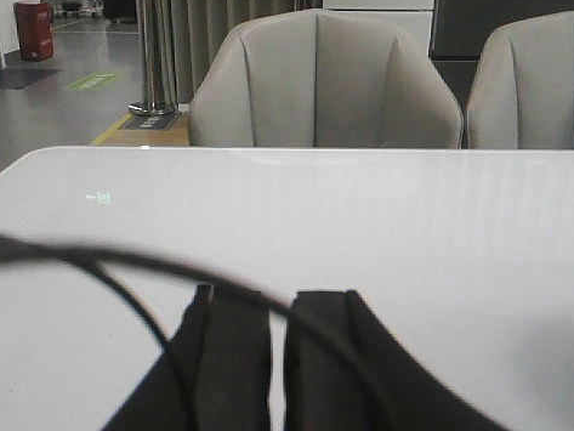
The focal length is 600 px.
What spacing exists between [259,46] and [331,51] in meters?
0.14

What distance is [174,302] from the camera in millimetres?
489

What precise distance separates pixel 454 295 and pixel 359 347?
1.409 ft

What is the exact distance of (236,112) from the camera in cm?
103.6

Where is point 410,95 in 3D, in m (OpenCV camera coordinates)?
(0.217, -0.210, 1.044)

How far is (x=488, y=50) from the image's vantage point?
109.1 cm

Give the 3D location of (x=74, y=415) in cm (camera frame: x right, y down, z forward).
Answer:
(-13.1, 12.3, 37.5)

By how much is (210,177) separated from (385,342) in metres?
0.66

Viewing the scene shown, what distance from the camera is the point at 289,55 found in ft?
3.56

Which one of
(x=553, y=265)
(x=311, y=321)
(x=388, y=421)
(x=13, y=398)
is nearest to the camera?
(x=388, y=421)

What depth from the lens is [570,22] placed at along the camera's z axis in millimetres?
1113

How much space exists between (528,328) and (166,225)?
0.36 metres

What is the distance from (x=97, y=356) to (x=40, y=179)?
37.6cm

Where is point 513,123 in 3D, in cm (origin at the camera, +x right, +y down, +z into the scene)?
(40.9, -16.7, 108.5)

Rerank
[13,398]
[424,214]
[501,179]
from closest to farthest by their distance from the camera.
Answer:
[13,398]
[424,214]
[501,179]

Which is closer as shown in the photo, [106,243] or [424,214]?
[106,243]

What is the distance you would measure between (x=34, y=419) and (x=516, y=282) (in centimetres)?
39.0

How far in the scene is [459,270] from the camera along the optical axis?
0.54m

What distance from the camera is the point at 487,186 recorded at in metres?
0.73

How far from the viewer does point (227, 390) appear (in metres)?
0.09

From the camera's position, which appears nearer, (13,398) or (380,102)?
(13,398)

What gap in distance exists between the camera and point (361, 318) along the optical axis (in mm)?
106

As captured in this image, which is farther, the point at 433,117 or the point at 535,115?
the point at 535,115
